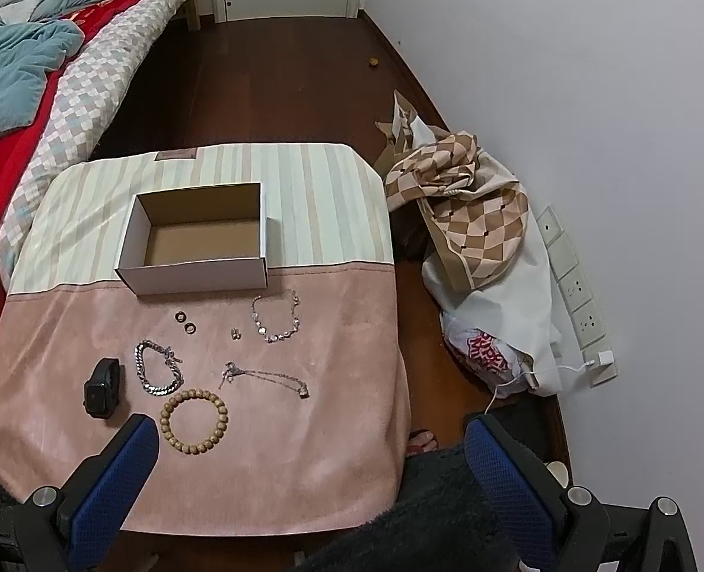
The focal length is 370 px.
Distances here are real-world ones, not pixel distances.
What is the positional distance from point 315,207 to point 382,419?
1.018 ft

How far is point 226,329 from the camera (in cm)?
42.0

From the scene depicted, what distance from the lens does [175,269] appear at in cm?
38.4

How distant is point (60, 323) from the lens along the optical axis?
37.9 centimetres

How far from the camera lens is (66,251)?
432 mm

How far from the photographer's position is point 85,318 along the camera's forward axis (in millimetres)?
391

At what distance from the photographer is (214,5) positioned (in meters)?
1.728

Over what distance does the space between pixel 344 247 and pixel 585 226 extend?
1.970 ft

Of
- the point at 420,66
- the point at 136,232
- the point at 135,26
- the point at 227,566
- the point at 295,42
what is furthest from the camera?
the point at 295,42

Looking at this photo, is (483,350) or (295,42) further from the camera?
(295,42)

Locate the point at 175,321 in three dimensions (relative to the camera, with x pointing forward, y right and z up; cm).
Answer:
(41.4, -21.7, -4.3)

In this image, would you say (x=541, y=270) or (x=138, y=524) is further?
(x=541, y=270)

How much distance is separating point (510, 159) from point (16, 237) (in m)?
1.206

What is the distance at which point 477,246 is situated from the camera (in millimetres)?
835

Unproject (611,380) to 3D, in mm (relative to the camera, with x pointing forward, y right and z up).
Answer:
(642, 584, -191)

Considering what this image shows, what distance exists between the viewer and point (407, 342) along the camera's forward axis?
0.933 m

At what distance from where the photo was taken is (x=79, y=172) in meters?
0.507

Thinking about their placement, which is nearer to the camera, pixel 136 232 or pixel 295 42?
pixel 136 232

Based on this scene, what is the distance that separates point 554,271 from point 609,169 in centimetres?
30.5

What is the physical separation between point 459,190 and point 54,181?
0.898m

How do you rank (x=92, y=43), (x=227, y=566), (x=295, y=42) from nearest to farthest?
(x=227, y=566) → (x=92, y=43) → (x=295, y=42)

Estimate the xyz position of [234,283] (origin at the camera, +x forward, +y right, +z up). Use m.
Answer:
(0.433, -0.144, 0.004)

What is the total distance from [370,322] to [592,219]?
2.002ft
